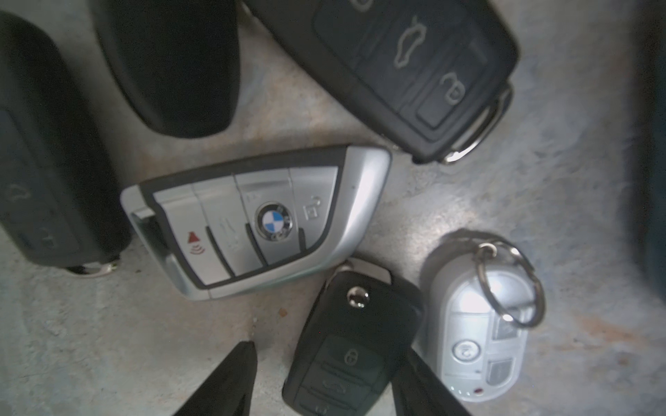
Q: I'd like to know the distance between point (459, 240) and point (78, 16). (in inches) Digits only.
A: 4.9
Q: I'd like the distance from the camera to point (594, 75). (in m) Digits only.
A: 0.061
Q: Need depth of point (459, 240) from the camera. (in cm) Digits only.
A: 7.6
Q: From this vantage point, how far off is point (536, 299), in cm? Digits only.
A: 7.0
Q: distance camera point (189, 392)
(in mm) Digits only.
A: 104
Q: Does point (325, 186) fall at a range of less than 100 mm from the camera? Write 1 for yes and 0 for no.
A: 1
